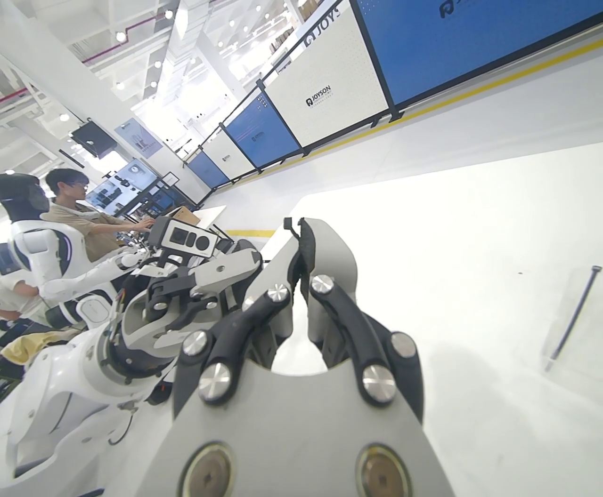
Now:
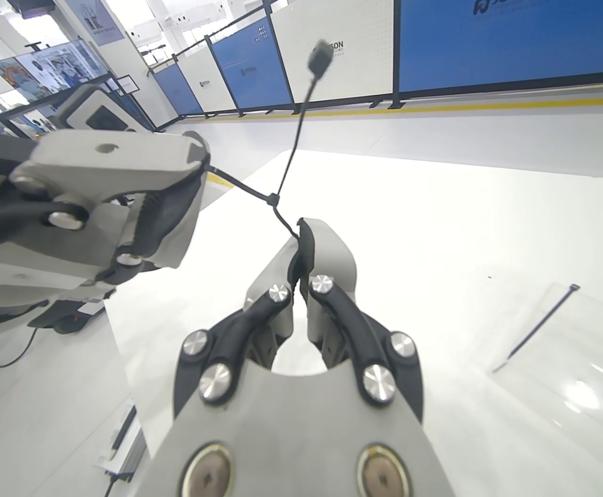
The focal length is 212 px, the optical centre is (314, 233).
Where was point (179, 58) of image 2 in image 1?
[203, 146]
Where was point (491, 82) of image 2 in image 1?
[483, 64]
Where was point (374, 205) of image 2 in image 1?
[389, 229]
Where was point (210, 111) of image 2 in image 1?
[235, 177]
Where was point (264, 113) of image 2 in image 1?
[279, 164]
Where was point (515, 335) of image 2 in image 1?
[556, 327]
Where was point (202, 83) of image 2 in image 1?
[224, 158]
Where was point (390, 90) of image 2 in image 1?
[385, 106]
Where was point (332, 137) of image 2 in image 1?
[343, 165]
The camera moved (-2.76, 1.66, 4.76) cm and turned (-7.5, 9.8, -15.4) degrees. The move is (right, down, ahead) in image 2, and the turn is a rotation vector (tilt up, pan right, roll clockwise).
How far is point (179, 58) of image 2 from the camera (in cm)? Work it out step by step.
Match in image 1: (203, 146)
Lens distortion: small
Without the rotation = (203, 146) rotated by (7.5, -9.8, 15.4) degrees = (178, 62)
Parallax in y = 62 − 58 = 4 px, too small to triangulate
Estimated depth ≈ 362.4 cm
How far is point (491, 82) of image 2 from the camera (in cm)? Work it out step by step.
Match in image 1: (483, 64)
Lens distortion: small
Without the rotation = (483, 64) rotated by (7.5, -9.8, 15.4) degrees = (482, 88)
Parallax in x = 482 − 491 = -9 px, too small to triangulate
Estimated depth ≈ 170.9 cm
